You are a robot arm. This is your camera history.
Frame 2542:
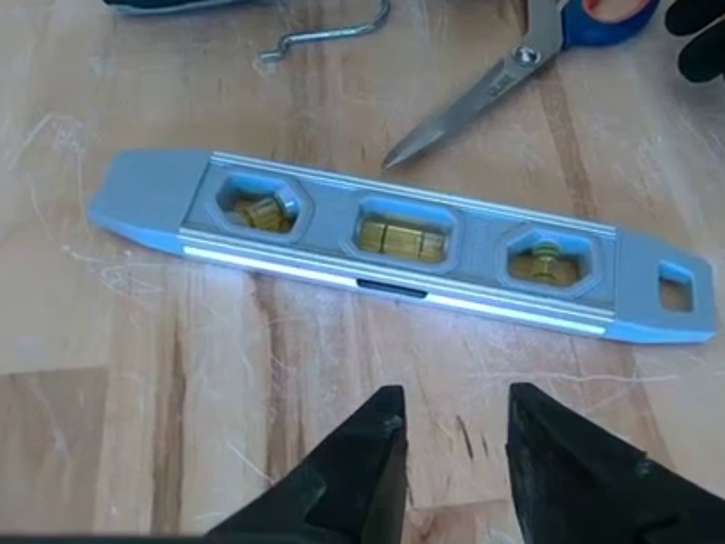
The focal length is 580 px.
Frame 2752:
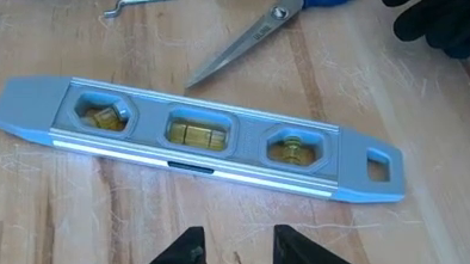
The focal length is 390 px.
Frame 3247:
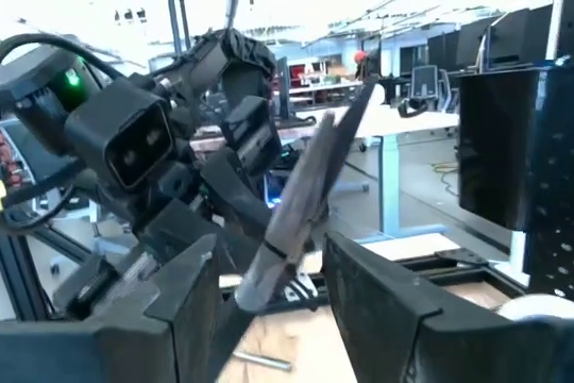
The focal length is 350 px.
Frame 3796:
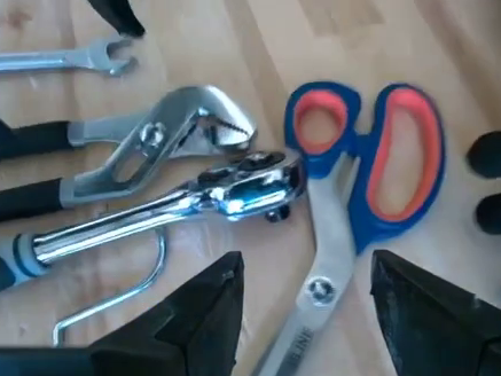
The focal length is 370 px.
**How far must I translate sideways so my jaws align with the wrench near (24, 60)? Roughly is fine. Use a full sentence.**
The lateral shift required before the jaws line up with the wrench near (24, 60) is 15 centimetres to the left.

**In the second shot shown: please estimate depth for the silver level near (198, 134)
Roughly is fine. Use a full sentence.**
The distance between the lens and the silver level near (198, 134) is 21 centimetres.

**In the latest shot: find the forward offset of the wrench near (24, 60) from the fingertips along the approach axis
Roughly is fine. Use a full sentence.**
The remaining forward travel before the fingers are even with the wrench near (24, 60) is 12 centimetres.

